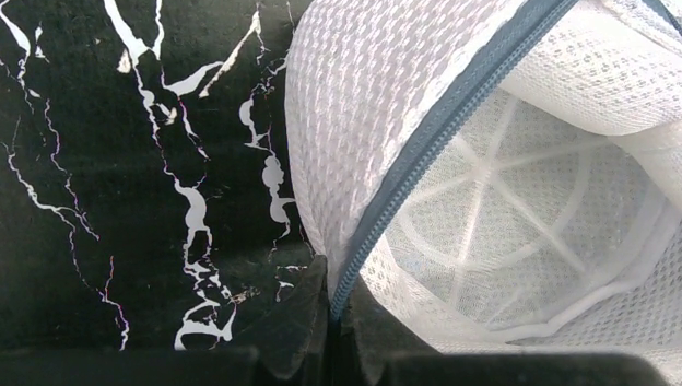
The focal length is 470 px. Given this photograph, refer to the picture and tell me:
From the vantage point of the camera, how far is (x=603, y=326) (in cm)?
19.0

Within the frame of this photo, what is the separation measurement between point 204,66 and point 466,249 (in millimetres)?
137

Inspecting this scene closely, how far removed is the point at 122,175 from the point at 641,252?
209mm

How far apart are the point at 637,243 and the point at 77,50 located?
0.23 metres

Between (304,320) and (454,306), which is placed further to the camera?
(454,306)

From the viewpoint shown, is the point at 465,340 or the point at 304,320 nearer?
the point at 304,320

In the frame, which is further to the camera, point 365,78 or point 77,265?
point 77,265

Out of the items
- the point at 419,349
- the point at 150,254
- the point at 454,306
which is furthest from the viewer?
the point at 454,306

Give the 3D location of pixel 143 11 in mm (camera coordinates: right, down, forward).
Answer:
(-67, -62, 163)

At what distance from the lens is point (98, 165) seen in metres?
0.17

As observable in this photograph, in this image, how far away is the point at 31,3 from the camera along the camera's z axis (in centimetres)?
15.4

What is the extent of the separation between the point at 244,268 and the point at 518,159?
0.13 metres

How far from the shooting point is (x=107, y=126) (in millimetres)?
171

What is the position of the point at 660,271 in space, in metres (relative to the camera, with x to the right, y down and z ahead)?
(0.127, 0.031, 0.185)

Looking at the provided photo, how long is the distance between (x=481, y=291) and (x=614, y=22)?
0.409 feet

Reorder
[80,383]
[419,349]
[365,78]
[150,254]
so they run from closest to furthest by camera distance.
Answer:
[80,383]
[419,349]
[365,78]
[150,254]

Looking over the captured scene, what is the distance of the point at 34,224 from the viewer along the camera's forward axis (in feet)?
0.58

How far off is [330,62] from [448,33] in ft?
0.12

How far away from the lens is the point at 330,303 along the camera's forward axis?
0.10 meters

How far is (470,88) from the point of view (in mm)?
95

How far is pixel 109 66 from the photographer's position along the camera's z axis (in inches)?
6.52

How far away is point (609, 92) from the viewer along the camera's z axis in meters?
0.14

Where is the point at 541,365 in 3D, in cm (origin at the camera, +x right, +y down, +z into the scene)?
(1.4, 1.2, 3.3)
